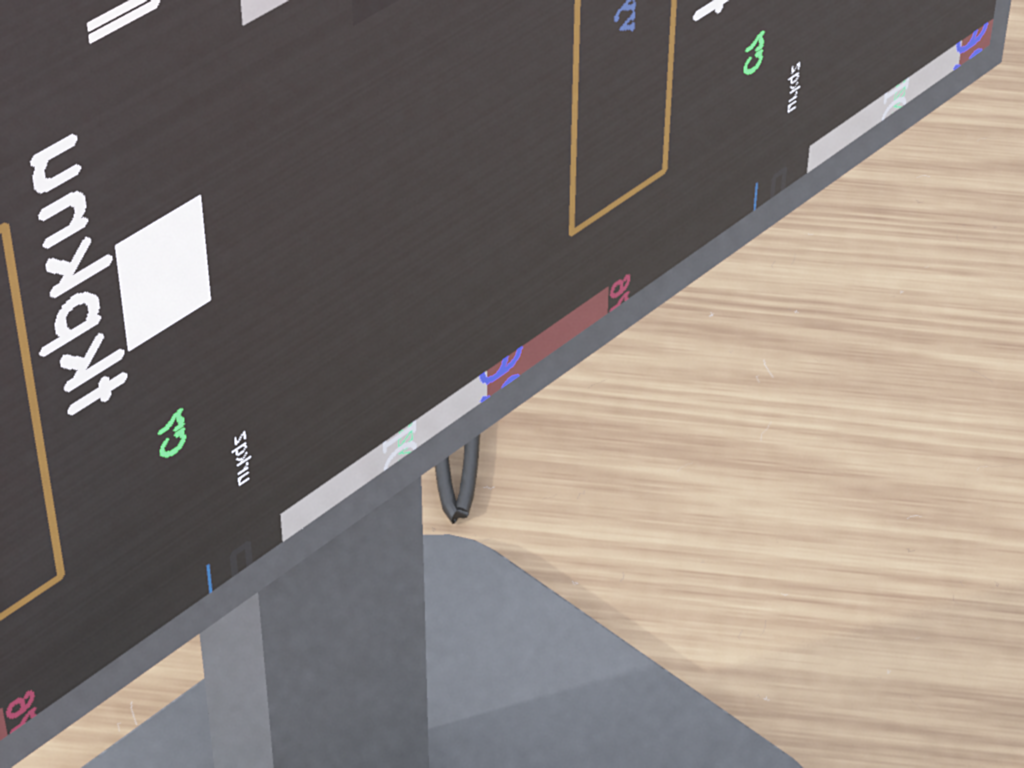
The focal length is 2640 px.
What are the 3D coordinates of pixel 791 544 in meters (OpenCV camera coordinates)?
(0.088, 0.051, 0.832)

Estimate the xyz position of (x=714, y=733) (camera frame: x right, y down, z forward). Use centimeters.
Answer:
(5.8, 10.1, 76.2)

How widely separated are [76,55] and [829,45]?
10.36 inches

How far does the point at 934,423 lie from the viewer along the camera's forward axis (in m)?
0.873

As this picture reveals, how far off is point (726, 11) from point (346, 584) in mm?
169

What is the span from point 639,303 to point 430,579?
160 mm

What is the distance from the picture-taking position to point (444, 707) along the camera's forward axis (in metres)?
0.769

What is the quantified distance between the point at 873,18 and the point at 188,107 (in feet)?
0.813

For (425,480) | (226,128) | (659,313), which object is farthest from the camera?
(659,313)

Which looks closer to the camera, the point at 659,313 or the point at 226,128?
the point at 226,128

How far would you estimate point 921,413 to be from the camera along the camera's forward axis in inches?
34.50

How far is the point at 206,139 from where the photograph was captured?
52.1 cm

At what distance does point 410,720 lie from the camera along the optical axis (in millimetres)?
717

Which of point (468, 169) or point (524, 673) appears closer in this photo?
point (468, 169)

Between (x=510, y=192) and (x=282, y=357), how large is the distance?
7.2 centimetres

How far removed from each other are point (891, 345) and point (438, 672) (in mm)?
218

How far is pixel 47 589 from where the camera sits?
1.814 ft

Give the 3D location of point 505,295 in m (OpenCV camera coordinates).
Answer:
(-0.002, -0.021, 0.630)

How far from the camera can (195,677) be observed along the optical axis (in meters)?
0.790

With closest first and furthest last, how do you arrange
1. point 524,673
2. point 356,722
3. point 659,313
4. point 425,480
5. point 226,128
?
point 226,128
point 356,722
point 524,673
point 425,480
point 659,313

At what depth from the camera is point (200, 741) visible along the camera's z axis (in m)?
0.759

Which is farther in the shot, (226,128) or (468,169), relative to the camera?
(468,169)

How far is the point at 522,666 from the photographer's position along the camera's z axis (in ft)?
2.561
